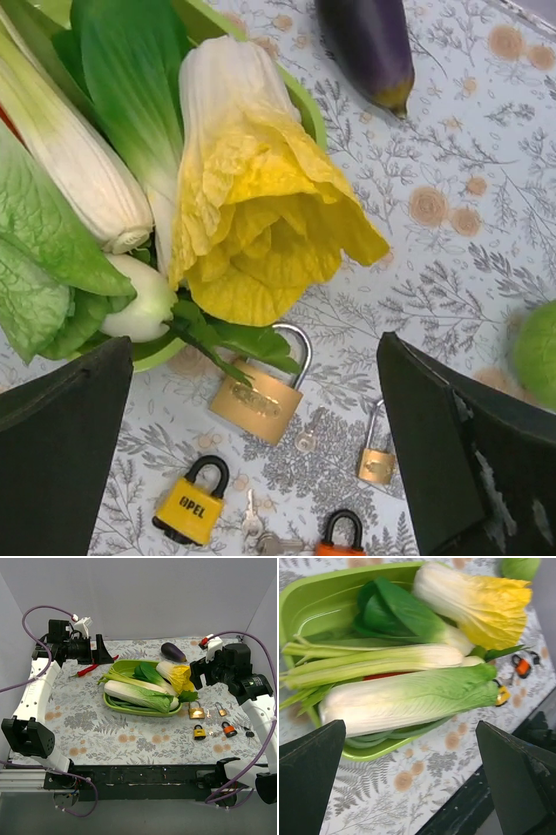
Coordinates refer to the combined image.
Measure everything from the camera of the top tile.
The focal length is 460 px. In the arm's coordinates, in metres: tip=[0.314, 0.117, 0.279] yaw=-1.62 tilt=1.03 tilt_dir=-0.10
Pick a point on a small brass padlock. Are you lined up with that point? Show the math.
Small brass padlock: at (377, 460)
Going straight down, the gripper lands at: (238, 352)
Gap right in the picture ~ 0.124 m
Gap up in the picture ~ -0.093 m
Picture right, in the arm's axes = (cos(yaw), sin(yaw)) = (cos(-1.62), sin(-1.62)) = (-0.049, -0.999)
Picture up, in the arm's axes = (-sin(yaw), cos(yaw)) = (0.999, -0.049)
Move = gap right * picture right + gap up * picture up = 0.124 * (-0.049, -0.999) + (-0.093) * (0.999, -0.049) = (-0.099, -0.119) m
Goal = tip + move = (0.314, 0.117) + (-0.099, -0.119) = (0.215, -0.002) m
Distance to move = sqrt((-0.099)**2 + (-0.119)**2) = 0.155 m
Lined up (within 0.02 m)? 0.155 >= 0.02, so no
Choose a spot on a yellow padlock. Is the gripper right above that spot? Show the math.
Yellow padlock: at (191, 504)
Going straight down, the gripper lands at: (238, 352)
Gap right in the picture ~ -0.035 m
Gap up in the picture ~ -0.121 m
Picture right, in the arm's axes = (cos(yaw), sin(yaw)) = (cos(-1.62), sin(-1.62)) = (-0.049, -0.999)
Picture up, in the arm's axes = (-sin(yaw), cos(yaw)) = (0.999, -0.049)
Move = gap right * picture right + gap up * picture up = -0.035 * (-0.049, -0.999) + (-0.121) * (0.999, -0.049) = (-0.119, 0.041) m
Goal = tip + move = (0.314, 0.117) + (-0.119, 0.041) = (0.195, 0.158) m
Distance to move = sqrt((-0.119)**2 + 0.041**2) = 0.126 m
Lined up (within 0.02 m)? 0.126 >= 0.02, so no
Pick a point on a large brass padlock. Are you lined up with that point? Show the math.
Large brass padlock: at (257, 399)
Going straight down, the gripper lands at: (238, 352)
Gap right in the picture ~ 0.019 m
Gap up in the picture ~ -0.039 m
Picture right, in the arm's axes = (cos(yaw), sin(yaw)) = (cos(-1.62), sin(-1.62)) = (-0.049, -0.999)
Picture up, in the arm's axes = (-sin(yaw), cos(yaw)) = (0.999, -0.049)
Move = gap right * picture right + gap up * picture up = 0.019 * (-0.049, -0.999) + (-0.039) * (0.999, -0.049) = (-0.040, -0.017) m
Goal = tip + move = (0.314, 0.117) + (-0.040, -0.017) = (0.274, 0.100) m
Distance to move = sqrt((-0.040)**2 + (-0.017)**2) = 0.043 m
Lined up (within 0.02 m)? 0.043 >= 0.02, so no
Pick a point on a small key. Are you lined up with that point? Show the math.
Small key: at (303, 441)
Going straight down, the gripper lands at: (238, 352)
Gap right in the picture ~ 0.060 m
Gap up in the picture ~ -0.077 m
Picture right, in the arm's axes = (cos(yaw), sin(yaw)) = (cos(-1.62), sin(-1.62)) = (-0.049, -0.999)
Picture up, in the arm's axes = (-sin(yaw), cos(yaw)) = (0.999, -0.049)
Move = gap right * picture right + gap up * picture up = 0.060 * (-0.049, -0.999) + (-0.077) * (0.999, -0.049) = (-0.080, -0.056) m
Goal = tip + move = (0.314, 0.117) + (-0.080, -0.056) = (0.234, 0.061) m
Distance to move = sqrt((-0.080)**2 + (-0.056)**2) = 0.098 m
Lined up (within 0.02 m)? 0.098 >= 0.02, so no
